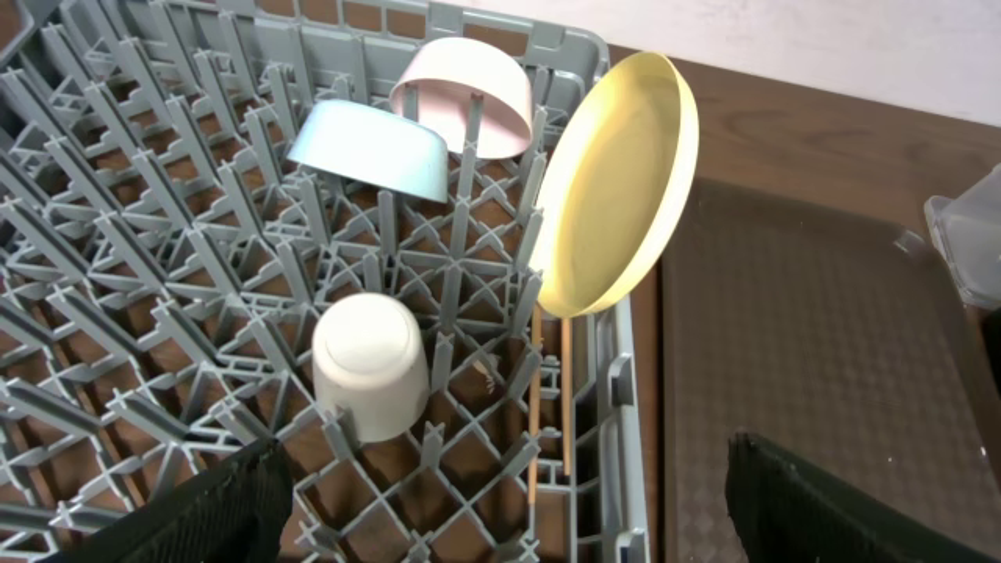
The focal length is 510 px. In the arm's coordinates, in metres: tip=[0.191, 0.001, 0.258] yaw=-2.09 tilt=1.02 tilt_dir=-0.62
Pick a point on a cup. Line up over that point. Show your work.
Cup: at (371, 368)
Where the gripper would land: (429, 553)
Gap right in the picture: about -0.042 m
Gap up in the picture: about 0.079 m
Picture right, in the arm's axes = (cos(yaw), sin(yaw)) = (cos(-2.09), sin(-2.09)) = (-0.496, -0.868)
Picture up, in the arm's axes = (-sin(yaw), cos(yaw)) = (0.868, -0.496)
Move = gap right * picture right + gap up * picture up = -0.042 * (-0.496, -0.868) + 0.079 * (0.868, -0.496) = (0.089, -0.003) m
New position = tip + move = (0.191, 0.001) + (0.089, -0.003) = (0.280, -0.002) m
Distance to move = sqrt(0.089^2 + (-0.003)^2) = 0.089 m
Lined up before moving (within 0.02 m)? 0.089 >= 0.02, so no
